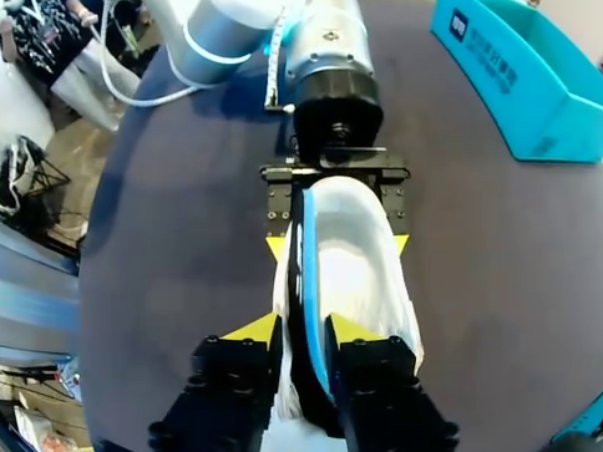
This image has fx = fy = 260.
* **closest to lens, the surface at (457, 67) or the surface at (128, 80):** The surface at (457, 67).
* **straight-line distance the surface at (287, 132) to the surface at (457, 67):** 34.4 centimetres.
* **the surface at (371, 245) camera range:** 15.5 centimetres.
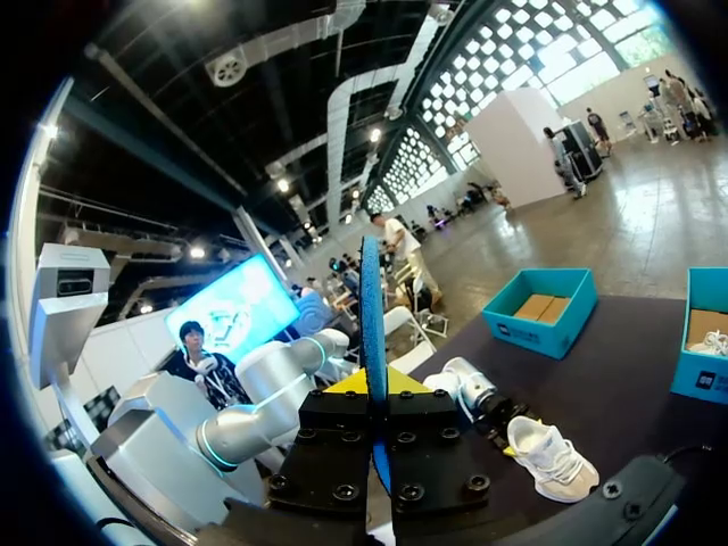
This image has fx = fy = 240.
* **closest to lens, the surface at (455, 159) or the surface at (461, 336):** The surface at (461, 336).
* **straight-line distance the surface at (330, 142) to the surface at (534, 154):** 516.8 centimetres.
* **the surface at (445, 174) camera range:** 699.7 centimetres.
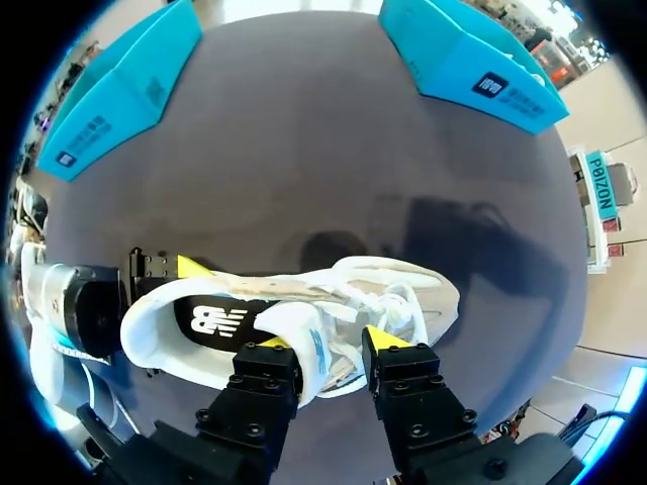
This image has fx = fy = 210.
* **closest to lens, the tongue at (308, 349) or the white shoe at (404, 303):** The tongue.
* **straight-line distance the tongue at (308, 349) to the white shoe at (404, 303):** 6.7 centimetres.
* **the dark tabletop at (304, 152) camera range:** 22.0 centimetres.
